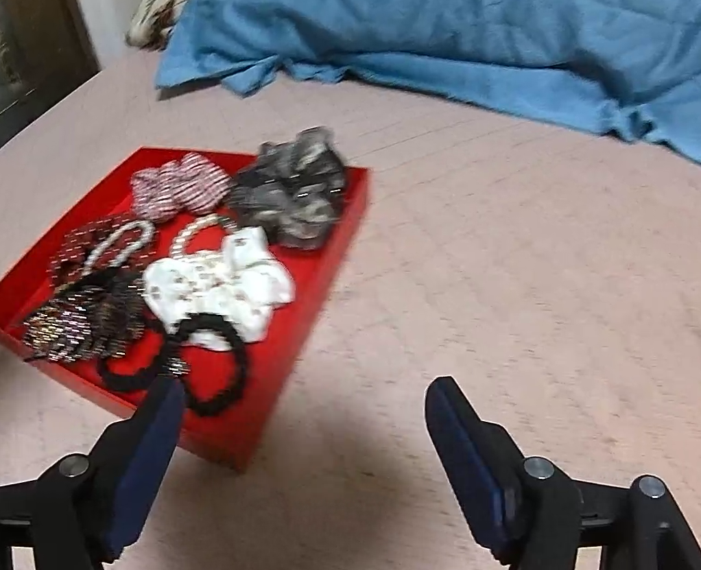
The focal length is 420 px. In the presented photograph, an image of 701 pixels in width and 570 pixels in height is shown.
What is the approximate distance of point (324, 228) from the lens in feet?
0.900

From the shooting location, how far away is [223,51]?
56.8 centimetres

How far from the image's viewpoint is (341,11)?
492mm

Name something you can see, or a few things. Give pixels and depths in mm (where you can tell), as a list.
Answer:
- black hair tie (209, 365)
- grey scrunchie (298, 194): 288 mm
- red tray (311, 291): 243 mm
- white scrunchie (236, 291): 239 mm

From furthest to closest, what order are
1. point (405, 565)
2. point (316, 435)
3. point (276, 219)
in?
point (276, 219) → point (316, 435) → point (405, 565)

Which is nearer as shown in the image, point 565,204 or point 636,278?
point 636,278

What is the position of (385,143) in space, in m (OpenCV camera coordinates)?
(0.038, -0.144, 0.416)

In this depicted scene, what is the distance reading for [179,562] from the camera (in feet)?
0.525

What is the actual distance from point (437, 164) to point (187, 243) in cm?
24.0

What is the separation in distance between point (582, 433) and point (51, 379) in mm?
334

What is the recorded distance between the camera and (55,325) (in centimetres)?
19.0

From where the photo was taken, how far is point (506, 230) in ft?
1.055

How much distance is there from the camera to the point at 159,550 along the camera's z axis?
16.3 cm

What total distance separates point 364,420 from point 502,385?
0.083 metres

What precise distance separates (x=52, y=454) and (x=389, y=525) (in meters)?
0.198

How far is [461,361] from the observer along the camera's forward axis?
0.244m

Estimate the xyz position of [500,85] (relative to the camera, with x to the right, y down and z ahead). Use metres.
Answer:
(0.200, -0.254, 0.478)

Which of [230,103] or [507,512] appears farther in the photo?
[230,103]
